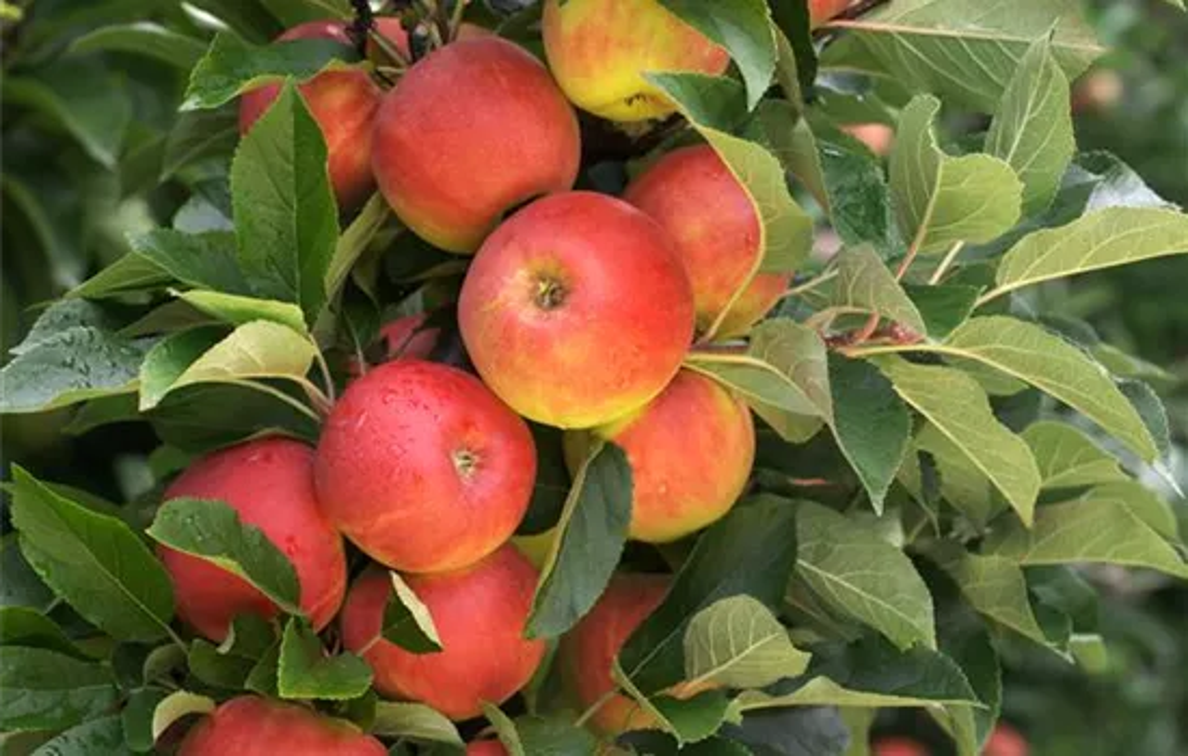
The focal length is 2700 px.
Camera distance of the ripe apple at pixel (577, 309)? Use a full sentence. The depth of the ripe apple at pixel (577, 309) is 83.9 cm.
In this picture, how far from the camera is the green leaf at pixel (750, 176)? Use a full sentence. Measured from the camera, the green leaf at pixel (750, 176) is 84.1 cm away.
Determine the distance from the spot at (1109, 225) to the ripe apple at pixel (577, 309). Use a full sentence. The estimated distance from the ripe apple at pixel (577, 309) to the spot at (1109, 225) is 16.7 cm.
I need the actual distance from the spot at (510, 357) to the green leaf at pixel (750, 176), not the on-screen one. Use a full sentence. The vector from the spot at (510, 357) to the green leaf at pixel (750, 176) has a length of 9.4 cm.
